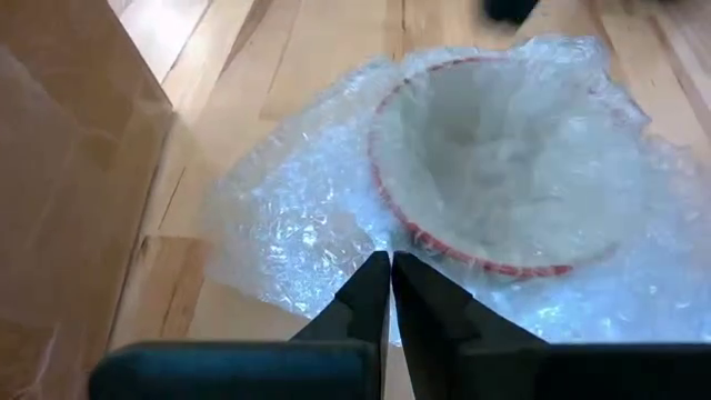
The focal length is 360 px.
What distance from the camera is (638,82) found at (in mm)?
274

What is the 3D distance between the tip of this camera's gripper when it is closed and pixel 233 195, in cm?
14.7

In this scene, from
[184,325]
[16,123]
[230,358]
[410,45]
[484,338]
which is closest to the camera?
[230,358]

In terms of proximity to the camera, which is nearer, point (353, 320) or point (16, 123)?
point (353, 320)

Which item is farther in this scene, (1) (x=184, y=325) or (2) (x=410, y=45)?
(2) (x=410, y=45)

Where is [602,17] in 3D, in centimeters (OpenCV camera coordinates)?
(21.9, -16.8, 31.9)

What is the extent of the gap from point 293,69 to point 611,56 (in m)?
0.261

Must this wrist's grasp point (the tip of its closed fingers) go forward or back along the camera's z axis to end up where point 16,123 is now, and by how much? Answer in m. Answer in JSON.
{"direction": "forward", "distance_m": 0.028}

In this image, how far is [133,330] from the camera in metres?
0.188

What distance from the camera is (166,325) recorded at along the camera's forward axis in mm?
189

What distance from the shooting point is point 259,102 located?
0.274 metres

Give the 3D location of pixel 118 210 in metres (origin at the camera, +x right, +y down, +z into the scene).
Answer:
(-0.137, 0.004, 0.203)

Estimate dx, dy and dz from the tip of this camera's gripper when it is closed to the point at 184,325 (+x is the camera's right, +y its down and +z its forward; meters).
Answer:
(-0.102, 0.045, 0.079)

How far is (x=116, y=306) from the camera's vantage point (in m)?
0.195

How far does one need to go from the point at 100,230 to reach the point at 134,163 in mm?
50

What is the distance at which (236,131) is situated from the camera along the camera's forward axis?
26.0 cm

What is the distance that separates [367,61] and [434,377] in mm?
273

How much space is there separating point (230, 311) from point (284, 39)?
0.779ft

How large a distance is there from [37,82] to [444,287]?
180mm

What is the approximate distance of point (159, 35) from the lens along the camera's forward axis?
12.85 inches

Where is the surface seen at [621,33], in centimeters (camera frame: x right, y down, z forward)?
(22.6, -14.6, 30.6)

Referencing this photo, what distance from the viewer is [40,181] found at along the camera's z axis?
0.148m

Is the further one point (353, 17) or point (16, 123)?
point (353, 17)

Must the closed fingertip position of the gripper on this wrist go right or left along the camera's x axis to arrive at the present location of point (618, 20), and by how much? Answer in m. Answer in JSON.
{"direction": "right", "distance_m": 0.220}

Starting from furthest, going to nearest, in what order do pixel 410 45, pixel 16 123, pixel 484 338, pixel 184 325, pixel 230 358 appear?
pixel 410 45, pixel 184 325, pixel 16 123, pixel 484 338, pixel 230 358

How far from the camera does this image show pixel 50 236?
154 millimetres
